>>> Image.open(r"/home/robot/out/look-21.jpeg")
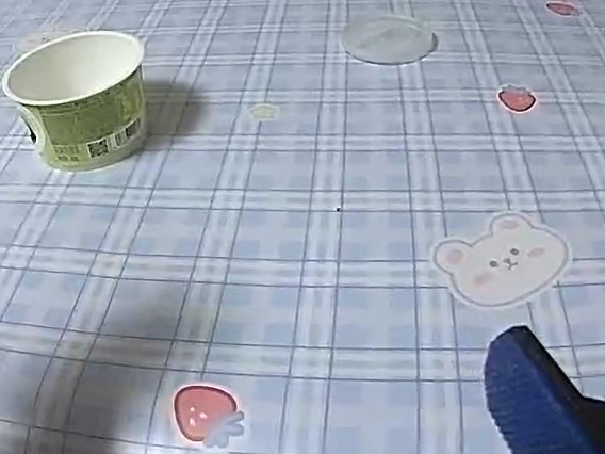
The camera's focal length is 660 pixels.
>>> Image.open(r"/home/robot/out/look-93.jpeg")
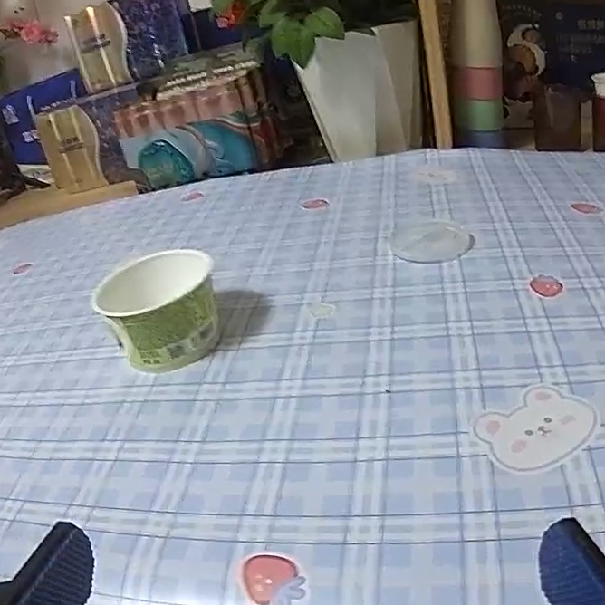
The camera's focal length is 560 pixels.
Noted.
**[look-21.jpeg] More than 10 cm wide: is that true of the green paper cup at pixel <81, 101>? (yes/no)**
No

